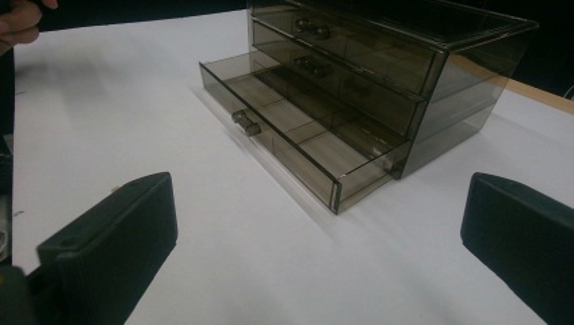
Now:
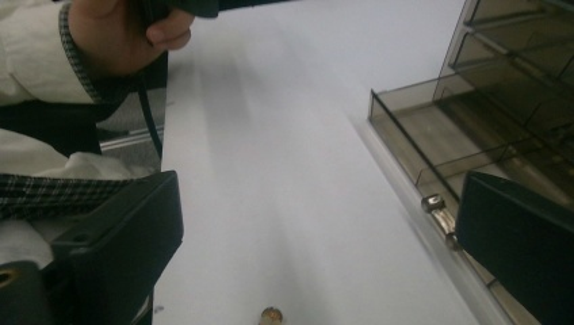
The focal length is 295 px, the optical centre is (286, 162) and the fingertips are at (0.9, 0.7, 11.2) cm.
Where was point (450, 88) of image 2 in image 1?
[259, 62]
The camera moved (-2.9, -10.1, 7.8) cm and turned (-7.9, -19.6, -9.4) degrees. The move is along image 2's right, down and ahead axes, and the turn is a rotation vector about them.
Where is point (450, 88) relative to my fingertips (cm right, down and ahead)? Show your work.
Match in image 1: (259, 62)
Lens distortion: small
Without the rotation = (259, 62) rotated by (7.9, 19.6, 9.4) degrees = (385, 14)
Disparity in y = 14 - 88 = -74 px
Pixels from centre = 14 - 162 = -148 px
Depth = (focal length × move down - pixels from centre × move ahead) / disparity = (295 × (-10.1) - (-148) × 7.8) / (-74) = (-2979.5 - (-1154.4)) / (-74) = -1825.1 / (-74) = 24.7 cm
Right of the camera = (x - centre x) × depth / focal length = (450 - 286) × 24.7 / 295 = 13.7 cm
Down from the camera = (y - centre y) × depth / focal length = (88 - 162) × 24.7 / 295 = -6.2 cm
From the fingertips = (right, down, depth) - fingertips = (13.7, -6.2, 24.7) - (0.9, 0.7, 11.2) = (12.8, -6.9, 13.5) cm
Between the fingers? no
